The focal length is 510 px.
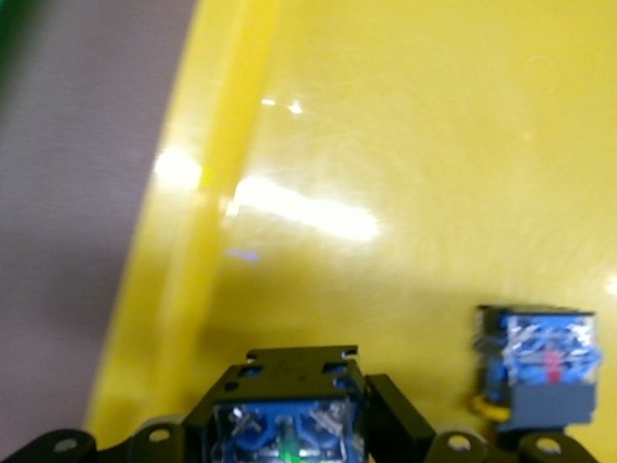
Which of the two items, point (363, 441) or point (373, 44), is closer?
point (363, 441)

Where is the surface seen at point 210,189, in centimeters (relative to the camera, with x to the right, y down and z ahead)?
(-3.2, -1.4, 17.1)

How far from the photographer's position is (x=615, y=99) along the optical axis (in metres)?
0.205

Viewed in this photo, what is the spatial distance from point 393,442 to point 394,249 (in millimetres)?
85

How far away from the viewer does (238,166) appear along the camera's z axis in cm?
18.4

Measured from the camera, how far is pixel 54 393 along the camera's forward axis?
181 millimetres

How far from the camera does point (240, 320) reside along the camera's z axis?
0.186 metres

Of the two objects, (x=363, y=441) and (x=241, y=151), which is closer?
(x=363, y=441)

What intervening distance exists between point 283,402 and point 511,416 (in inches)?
3.77

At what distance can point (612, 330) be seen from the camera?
20.3 centimetres

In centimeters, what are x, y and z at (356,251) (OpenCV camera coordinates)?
(1.8, 0.7, 19.1)

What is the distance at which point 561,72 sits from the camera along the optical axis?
0.202 m

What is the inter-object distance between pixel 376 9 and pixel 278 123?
6.0cm

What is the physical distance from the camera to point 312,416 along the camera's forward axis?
0.124 metres

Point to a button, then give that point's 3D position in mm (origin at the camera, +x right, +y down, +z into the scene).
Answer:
[288,444], at (-5, 51, 124)

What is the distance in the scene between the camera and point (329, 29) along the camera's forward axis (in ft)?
0.629

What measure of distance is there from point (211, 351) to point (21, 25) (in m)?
0.133

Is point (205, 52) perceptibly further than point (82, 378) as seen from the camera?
No
